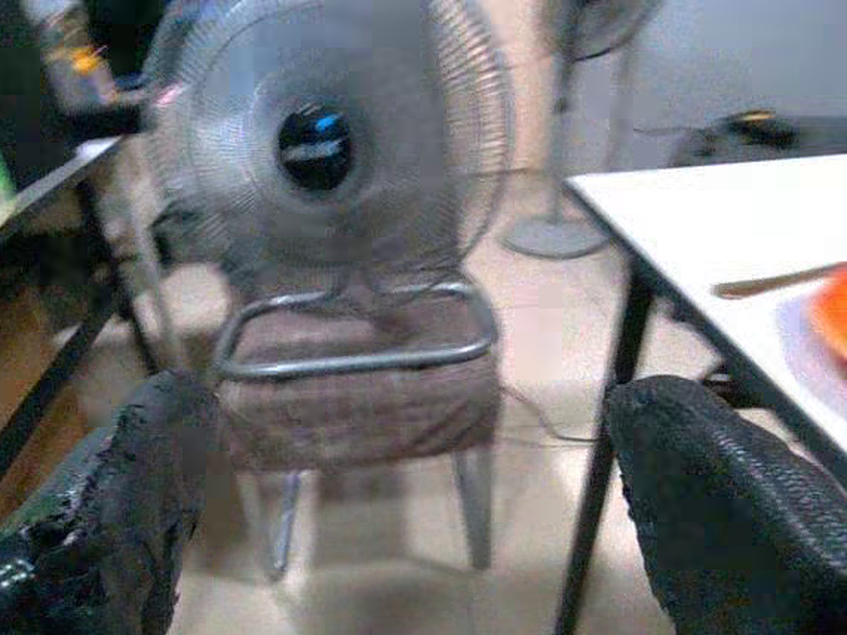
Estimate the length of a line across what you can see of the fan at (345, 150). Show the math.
Real size: about 43.5 cm
Edges: (152, 150), (511, 150)
Size in pixels = 511 - 152 = 359 px
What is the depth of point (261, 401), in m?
0.78
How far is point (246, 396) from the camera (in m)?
0.79
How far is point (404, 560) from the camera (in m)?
0.99
